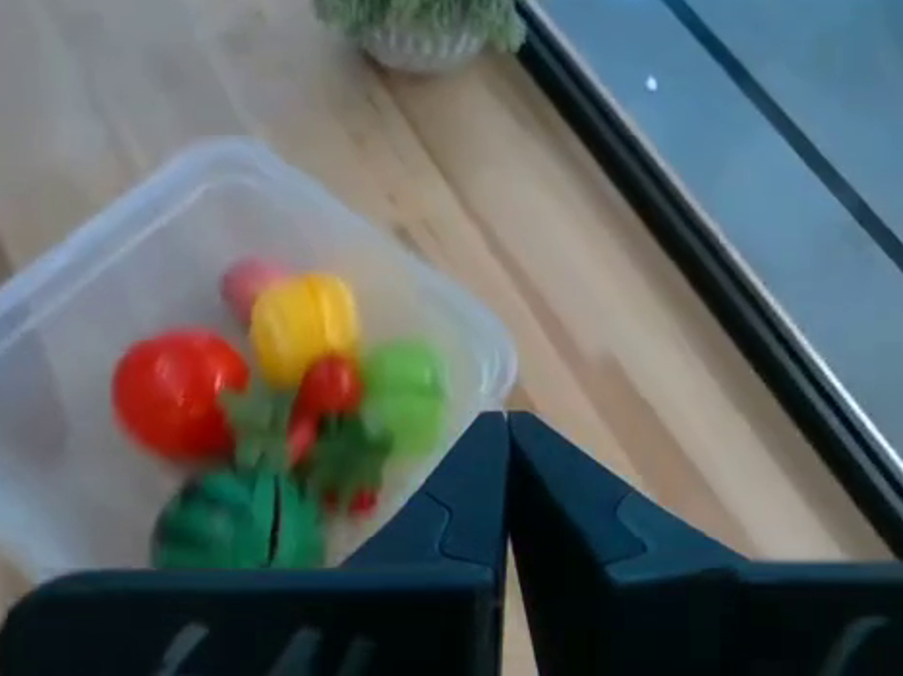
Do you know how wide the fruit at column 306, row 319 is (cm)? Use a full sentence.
The real-world width of the fruit at column 306, row 319 is close to 4.4cm.
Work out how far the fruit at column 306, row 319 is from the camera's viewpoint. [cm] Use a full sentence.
Relative to the camera, the fruit at column 306, row 319 sits at a depth of 26.2cm.
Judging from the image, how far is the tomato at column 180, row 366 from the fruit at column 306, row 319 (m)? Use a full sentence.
The direct distance between the tomato at column 180, row 366 and the fruit at column 306, row 319 works out to 0.052m.
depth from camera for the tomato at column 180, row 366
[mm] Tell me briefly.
The tomato at column 180, row 366 sits 249mm from the camera.
